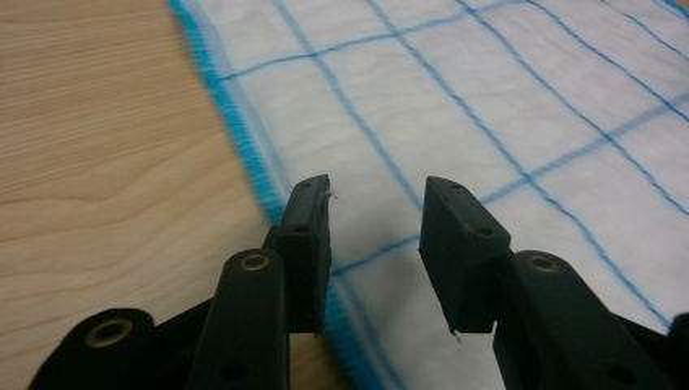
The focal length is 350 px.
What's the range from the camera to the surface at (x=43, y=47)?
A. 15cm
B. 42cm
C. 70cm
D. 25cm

A. 15cm

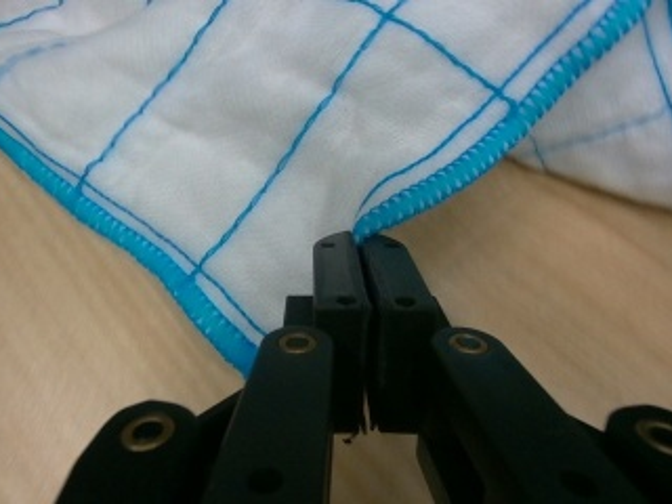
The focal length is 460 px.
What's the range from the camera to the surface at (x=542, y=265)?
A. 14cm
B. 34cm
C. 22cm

A. 14cm

